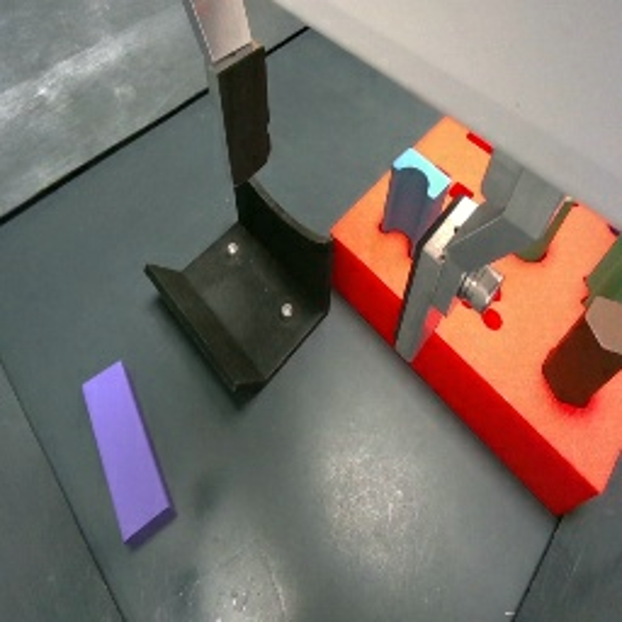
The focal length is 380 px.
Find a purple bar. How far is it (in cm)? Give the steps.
Position in the image: (127, 450)
Edges: (103, 461), (152, 447)
Span in pixels = √((152 − 103)² + (461 − 447)²) = 51 px
True span ≈ 3.4 cm
Distance from the camera = focal length × true span ÷ span in pixels = 380 × 3.4 ÷ 51 = 25.3 cm
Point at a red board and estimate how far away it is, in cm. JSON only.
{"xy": [499, 365], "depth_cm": 26.7}
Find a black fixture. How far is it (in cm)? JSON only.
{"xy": [244, 292], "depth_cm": 34.5}
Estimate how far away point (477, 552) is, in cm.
26.0
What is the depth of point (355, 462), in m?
0.286
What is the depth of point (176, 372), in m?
0.318
